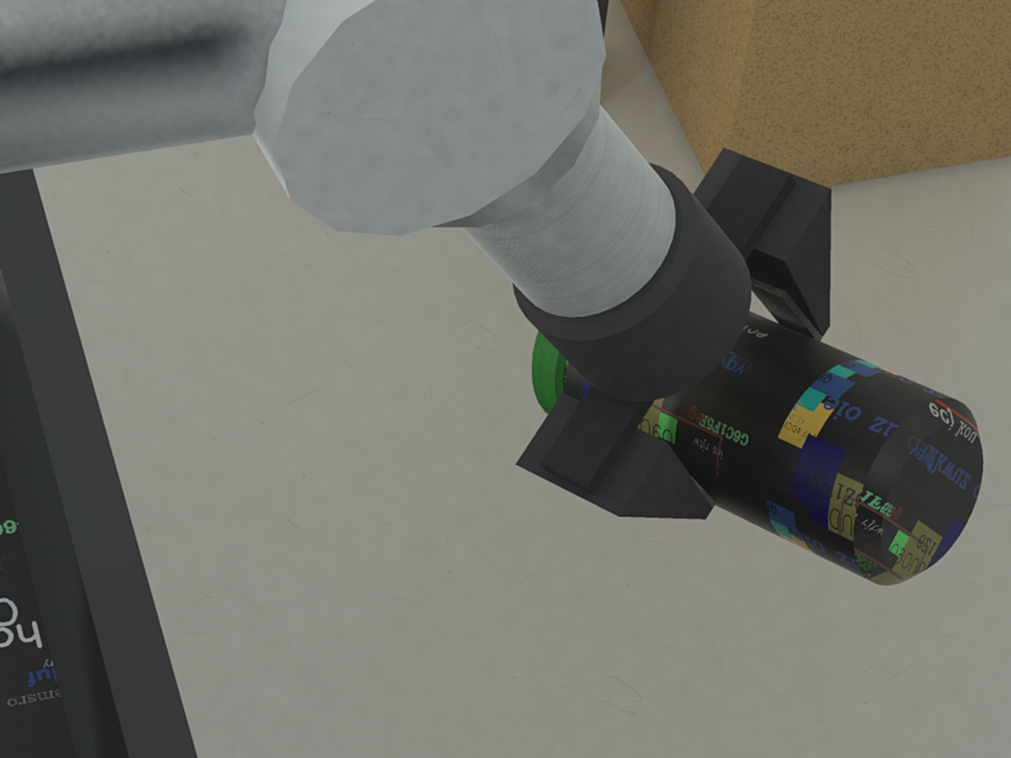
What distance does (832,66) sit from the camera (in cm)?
232.6

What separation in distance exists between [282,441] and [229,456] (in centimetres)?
4.2

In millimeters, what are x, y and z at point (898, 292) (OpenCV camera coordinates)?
(315, -69, 2363)

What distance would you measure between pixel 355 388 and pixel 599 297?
1.41m

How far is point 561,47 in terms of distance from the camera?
29.35 inches

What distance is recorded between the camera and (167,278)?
2314 mm

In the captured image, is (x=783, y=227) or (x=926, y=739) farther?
(x=926, y=739)

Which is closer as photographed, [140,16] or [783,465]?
[140,16]

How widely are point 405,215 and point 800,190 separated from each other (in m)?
0.19

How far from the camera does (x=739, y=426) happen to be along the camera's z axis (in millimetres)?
927

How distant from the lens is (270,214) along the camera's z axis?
2369mm

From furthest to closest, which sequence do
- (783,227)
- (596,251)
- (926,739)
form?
(926,739) → (783,227) → (596,251)

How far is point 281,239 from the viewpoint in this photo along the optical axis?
7.715 feet

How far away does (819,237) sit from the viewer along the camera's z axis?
921 mm

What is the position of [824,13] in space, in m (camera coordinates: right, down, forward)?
(0.247, -0.283, 2.278)

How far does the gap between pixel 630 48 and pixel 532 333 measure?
0.35 metres

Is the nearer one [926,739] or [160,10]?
[160,10]

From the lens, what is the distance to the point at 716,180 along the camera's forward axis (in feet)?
3.07

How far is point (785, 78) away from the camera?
2320mm

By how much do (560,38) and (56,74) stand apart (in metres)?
0.13

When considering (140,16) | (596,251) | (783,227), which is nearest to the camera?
(140,16)

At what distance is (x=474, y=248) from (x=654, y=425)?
1.42 metres

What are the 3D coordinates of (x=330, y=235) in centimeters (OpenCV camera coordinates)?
(-14.0, -11.5, 235.9)
